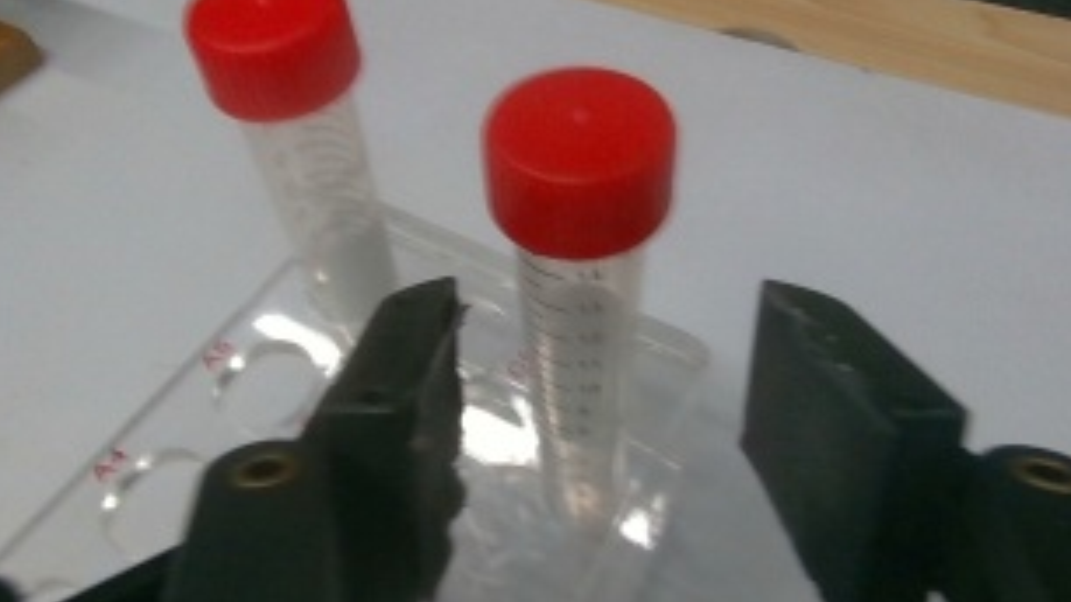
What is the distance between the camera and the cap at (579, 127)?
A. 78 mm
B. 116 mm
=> A
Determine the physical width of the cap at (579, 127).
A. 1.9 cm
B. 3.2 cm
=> A
